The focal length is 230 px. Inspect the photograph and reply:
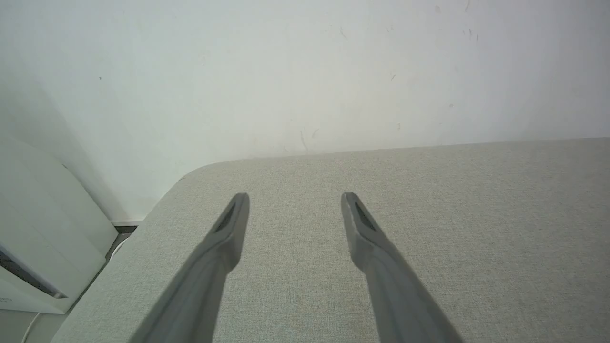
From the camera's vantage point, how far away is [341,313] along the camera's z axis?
220mm

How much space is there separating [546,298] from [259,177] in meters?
0.41

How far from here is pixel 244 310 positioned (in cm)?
23.8

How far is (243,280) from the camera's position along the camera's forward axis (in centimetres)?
26.7

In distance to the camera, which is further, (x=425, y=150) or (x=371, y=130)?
(x=371, y=130)

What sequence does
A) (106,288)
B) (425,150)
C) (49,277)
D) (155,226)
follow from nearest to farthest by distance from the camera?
(106,288), (155,226), (425,150), (49,277)

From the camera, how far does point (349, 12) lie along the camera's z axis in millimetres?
485

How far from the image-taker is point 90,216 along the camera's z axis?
0.71 m

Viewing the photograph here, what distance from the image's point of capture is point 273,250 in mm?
293

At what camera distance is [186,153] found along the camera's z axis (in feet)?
2.22

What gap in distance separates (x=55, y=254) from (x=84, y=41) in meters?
0.54

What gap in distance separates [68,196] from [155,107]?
1.280 ft

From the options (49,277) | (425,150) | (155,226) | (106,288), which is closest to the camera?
(106,288)

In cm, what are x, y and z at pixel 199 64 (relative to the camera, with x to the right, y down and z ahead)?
(-24.5, -24.0, 54.8)

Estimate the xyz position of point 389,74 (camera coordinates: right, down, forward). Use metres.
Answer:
(0.201, -0.210, 0.537)

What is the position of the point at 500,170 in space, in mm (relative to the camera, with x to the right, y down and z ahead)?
(305, 9, 350)

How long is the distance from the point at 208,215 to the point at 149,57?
0.43 meters

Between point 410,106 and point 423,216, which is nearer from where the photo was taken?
point 423,216

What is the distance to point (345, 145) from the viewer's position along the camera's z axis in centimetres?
63.0

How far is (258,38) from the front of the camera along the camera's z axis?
1.702 ft

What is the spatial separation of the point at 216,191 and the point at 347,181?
0.786 feet

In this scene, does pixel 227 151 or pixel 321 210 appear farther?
pixel 227 151

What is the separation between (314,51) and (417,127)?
1.040 ft
